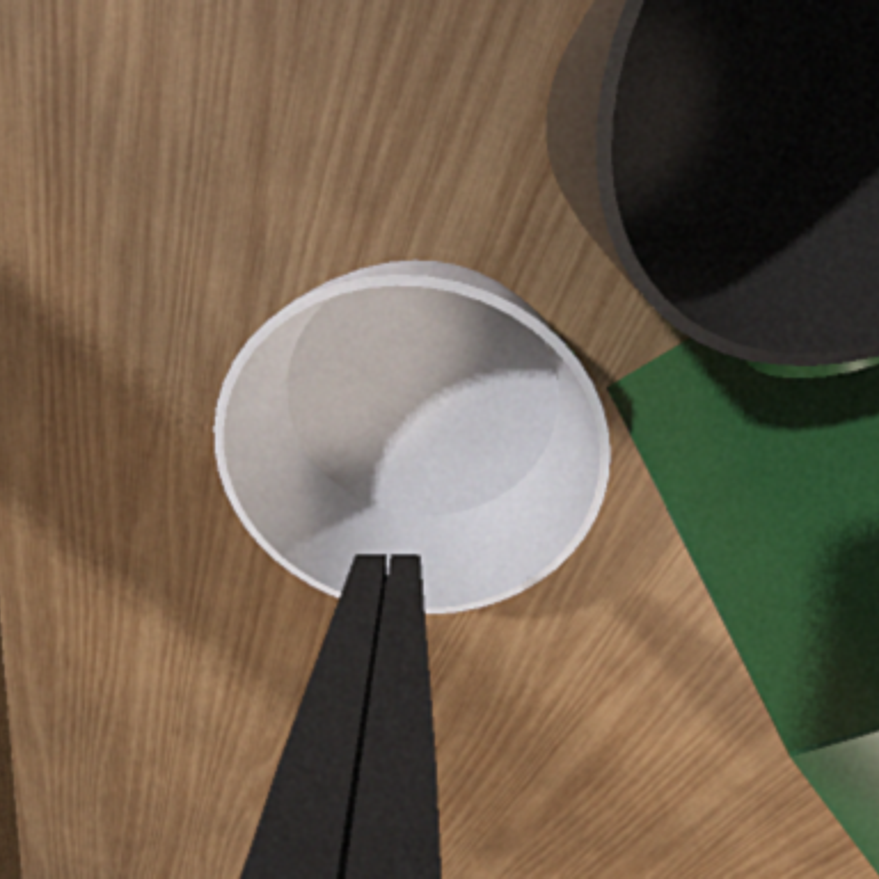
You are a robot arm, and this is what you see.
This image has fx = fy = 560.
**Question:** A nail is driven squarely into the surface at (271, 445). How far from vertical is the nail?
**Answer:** 81°

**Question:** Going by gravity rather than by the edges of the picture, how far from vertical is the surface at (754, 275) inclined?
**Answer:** 2°

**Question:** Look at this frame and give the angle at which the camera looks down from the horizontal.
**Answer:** 60°

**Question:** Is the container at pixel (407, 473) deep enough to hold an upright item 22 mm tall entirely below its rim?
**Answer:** Yep

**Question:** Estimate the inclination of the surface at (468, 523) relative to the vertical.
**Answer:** 11°

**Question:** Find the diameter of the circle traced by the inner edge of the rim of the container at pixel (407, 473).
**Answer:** 111 mm

